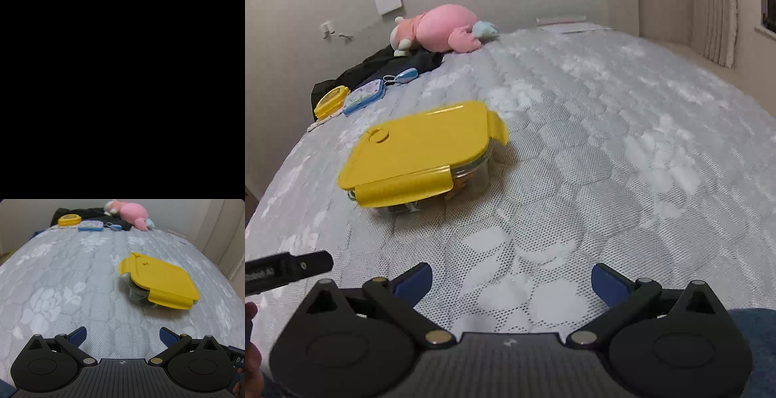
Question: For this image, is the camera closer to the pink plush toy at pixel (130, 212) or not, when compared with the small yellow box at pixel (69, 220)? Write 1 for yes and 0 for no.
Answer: 0

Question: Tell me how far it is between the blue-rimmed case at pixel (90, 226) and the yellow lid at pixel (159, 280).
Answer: 21.6 inches

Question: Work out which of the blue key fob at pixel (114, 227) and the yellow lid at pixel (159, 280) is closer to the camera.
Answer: the yellow lid

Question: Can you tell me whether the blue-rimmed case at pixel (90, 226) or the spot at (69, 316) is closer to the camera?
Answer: the spot at (69, 316)

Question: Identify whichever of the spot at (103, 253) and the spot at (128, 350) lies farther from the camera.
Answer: the spot at (103, 253)

